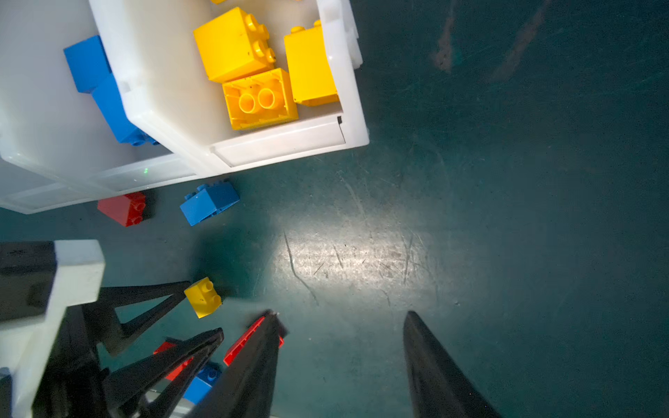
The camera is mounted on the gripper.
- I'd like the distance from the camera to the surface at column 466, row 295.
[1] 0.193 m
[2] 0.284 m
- [1]
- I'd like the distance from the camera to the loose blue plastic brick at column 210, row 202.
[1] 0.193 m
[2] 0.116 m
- [1]
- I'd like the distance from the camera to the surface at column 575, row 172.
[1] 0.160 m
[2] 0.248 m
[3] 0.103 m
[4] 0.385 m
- [1]
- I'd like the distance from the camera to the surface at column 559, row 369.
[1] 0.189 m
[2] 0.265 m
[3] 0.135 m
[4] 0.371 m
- [1]
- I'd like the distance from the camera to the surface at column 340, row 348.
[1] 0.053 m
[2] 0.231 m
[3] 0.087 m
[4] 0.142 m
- [2]
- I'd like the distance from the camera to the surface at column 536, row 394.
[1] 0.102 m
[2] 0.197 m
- [2]
